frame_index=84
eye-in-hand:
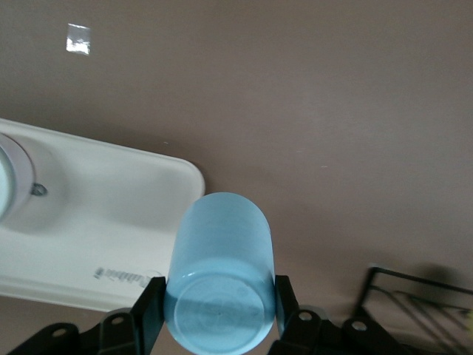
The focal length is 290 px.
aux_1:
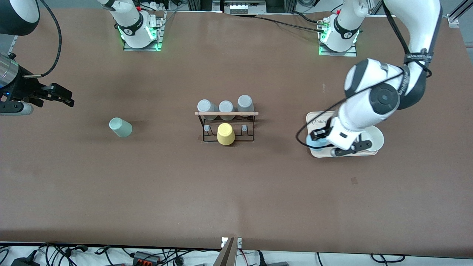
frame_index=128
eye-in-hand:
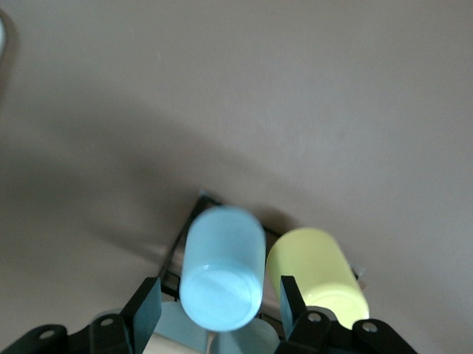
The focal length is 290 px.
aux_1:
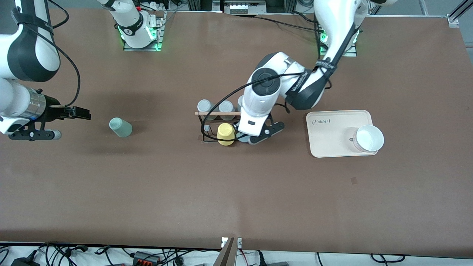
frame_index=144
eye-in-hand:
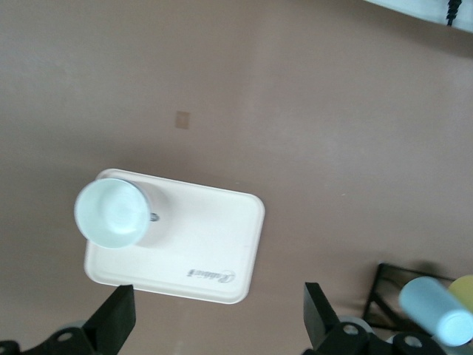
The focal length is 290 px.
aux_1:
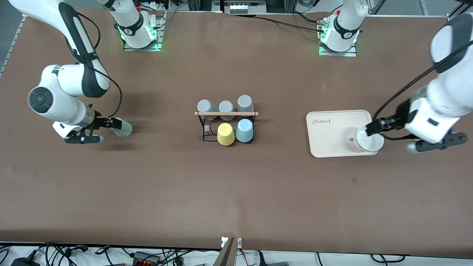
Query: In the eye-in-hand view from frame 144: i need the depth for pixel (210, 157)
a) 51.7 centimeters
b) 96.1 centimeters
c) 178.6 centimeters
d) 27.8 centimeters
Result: a) 51.7 centimeters
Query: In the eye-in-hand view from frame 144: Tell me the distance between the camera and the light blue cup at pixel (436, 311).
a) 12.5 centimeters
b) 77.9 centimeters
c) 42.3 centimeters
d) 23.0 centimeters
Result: c) 42.3 centimeters
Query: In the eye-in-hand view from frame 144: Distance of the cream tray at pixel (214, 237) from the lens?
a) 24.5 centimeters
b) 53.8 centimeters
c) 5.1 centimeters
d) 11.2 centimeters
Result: b) 53.8 centimeters
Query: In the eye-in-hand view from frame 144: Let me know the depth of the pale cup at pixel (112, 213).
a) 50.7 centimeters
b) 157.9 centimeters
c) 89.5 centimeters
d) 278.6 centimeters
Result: a) 50.7 centimeters
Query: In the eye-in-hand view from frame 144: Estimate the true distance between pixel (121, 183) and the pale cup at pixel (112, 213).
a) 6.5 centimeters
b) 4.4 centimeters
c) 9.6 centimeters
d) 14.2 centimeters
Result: a) 6.5 centimeters
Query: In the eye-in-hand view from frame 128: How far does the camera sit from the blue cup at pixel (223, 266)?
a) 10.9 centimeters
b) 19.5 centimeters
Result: b) 19.5 centimeters
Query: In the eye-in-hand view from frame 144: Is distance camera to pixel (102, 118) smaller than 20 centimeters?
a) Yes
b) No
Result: b) No
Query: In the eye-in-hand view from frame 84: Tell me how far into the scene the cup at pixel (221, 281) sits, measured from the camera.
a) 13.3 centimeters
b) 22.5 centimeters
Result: a) 13.3 centimeters
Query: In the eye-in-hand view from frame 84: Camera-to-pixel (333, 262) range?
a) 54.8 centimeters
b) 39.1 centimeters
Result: b) 39.1 centimeters
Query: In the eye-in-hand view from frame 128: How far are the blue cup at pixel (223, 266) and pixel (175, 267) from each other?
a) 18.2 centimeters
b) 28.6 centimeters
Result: a) 18.2 centimeters
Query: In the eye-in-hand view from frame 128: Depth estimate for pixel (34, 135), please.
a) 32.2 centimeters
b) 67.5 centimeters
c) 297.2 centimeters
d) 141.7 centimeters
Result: a) 32.2 centimeters
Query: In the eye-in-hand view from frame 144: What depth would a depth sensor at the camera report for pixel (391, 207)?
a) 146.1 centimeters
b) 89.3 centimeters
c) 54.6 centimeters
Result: c) 54.6 centimeters
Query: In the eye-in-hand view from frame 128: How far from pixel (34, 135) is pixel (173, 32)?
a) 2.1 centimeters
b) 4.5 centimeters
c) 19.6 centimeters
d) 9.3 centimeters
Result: c) 19.6 centimeters
